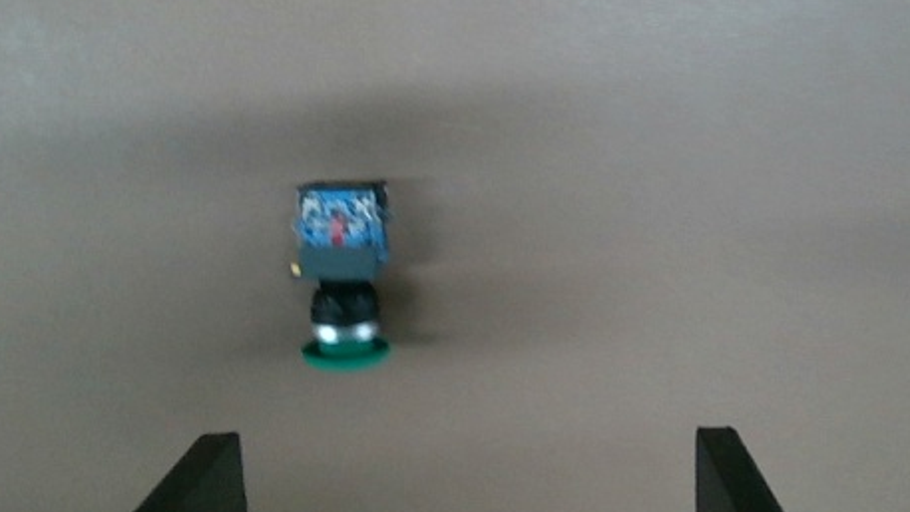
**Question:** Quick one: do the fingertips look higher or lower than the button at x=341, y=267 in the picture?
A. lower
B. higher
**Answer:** A

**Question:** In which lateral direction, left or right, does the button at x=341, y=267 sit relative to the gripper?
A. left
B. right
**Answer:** A

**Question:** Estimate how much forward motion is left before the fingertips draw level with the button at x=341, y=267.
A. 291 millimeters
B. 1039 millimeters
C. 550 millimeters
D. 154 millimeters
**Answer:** D

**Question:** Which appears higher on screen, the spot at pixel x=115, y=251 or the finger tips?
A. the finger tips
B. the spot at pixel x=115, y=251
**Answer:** B

